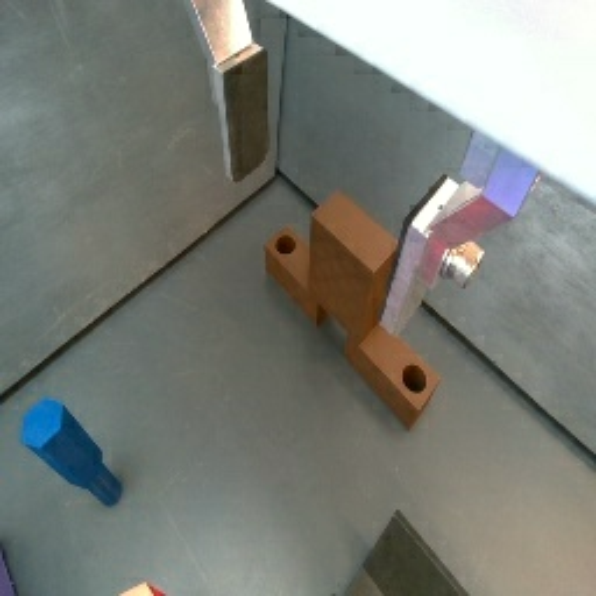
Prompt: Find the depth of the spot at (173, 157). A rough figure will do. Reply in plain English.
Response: Estimated at 37 centimeters.

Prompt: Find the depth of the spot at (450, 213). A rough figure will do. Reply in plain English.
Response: Estimated at 10 centimeters.

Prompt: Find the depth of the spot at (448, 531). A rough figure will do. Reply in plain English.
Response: Estimated at 26 centimeters.

